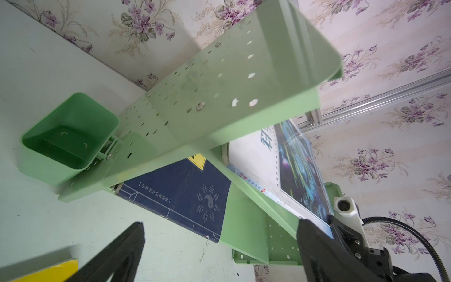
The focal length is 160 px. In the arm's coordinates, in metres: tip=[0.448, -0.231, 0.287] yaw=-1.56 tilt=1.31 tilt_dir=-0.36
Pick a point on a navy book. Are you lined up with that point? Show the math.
Navy book: at (190, 195)
Spot straight below the gripper: (60, 253)
Offset right in the picture: about 0.087 m
Offset up in the picture: about 0.068 m
Picture right, in the arm's axes = (cos(yaw), sin(yaw)) = (cos(-1.56), sin(-1.56)) = (0.011, -1.000)
Picture up, in the arm's axes = (-sin(yaw), cos(yaw)) = (1.000, 0.011)
Move = offset right * picture right + offset up * picture up = 0.087 * (0.011, -1.000) + 0.068 * (1.000, 0.011) = (0.069, -0.086) m
Goal = tip + move = (0.448, -0.231) + (0.069, -0.086) = (0.517, -0.317) m
Length of the move = sqrt(0.069^2 + (-0.086)^2) = 0.110 m
Lined up (within 0.02 m)? 0.110 >= 0.02, so no
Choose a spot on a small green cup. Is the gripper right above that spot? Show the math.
Small green cup: at (68, 139)
Spot straight below the gripper: (60, 253)
Offset right in the picture: about -0.063 m (measured parallel to the ground, though from here the point appears right of the landing spot)
Offset up in the picture: about 0.137 m
Picture right, in the arm's axes = (cos(yaw), sin(yaw)) = (cos(-1.56), sin(-1.56)) = (0.011, -1.000)
Picture up, in the arm's axes = (-sin(yaw), cos(yaw)) = (1.000, 0.011)
Move = offset right * picture right + offset up * picture up = -0.063 * (0.011, -1.000) + 0.137 * (1.000, 0.011) = (0.136, 0.065) m
Goal = tip + move = (0.448, -0.231) + (0.136, 0.065) = (0.584, -0.166) m
Length of the move = sqrt(0.136^2 + 0.065^2) = 0.151 m
Lined up (within 0.02 m)? 0.151 >= 0.02, so no
